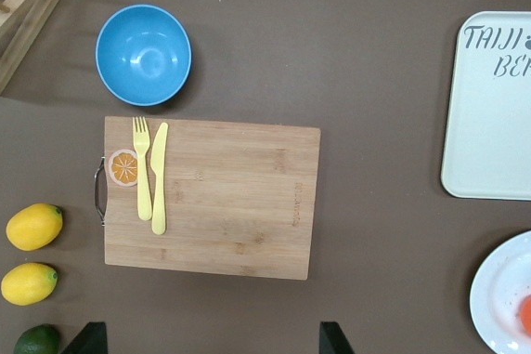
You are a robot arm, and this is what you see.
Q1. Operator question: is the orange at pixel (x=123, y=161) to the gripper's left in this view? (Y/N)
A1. Y

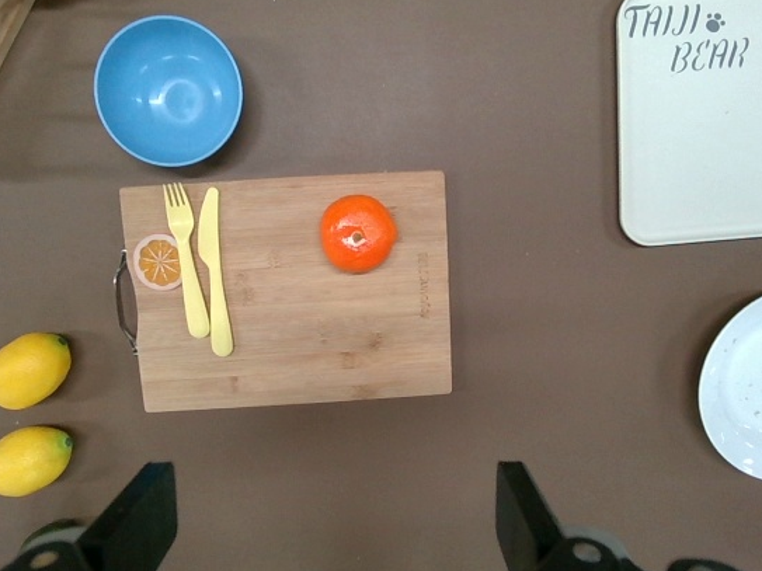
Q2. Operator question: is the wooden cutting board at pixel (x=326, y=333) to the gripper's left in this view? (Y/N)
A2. Y

